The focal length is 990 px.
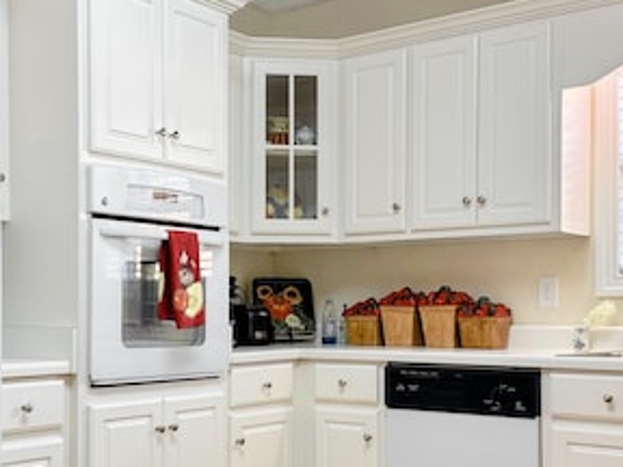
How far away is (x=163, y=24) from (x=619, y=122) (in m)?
1.80

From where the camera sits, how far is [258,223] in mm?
4264

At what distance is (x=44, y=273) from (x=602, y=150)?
2.20 m

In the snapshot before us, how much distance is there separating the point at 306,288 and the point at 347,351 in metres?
0.79

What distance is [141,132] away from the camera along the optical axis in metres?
3.37

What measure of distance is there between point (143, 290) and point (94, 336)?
0.28 m

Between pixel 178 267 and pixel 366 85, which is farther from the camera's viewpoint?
pixel 366 85

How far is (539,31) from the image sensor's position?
3.86m

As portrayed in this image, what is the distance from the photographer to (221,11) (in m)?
3.81

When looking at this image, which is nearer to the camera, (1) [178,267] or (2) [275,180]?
(1) [178,267]

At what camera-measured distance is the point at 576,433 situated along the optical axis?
10.9ft

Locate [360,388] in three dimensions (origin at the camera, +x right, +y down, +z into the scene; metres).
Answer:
(0.19, 0.60, 3.83)

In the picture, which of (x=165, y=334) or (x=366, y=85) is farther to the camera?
(x=366, y=85)

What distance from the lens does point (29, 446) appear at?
2.85m

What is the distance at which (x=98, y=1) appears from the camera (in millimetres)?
3232

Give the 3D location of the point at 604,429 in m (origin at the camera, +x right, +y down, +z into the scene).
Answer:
(0.96, 0.64, 3.28)

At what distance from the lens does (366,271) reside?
180 inches

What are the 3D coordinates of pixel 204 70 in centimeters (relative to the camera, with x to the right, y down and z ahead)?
(-39, -59, 367)

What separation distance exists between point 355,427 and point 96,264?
1.28 meters

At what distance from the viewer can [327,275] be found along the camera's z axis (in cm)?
471

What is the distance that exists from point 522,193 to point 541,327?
0.57 m
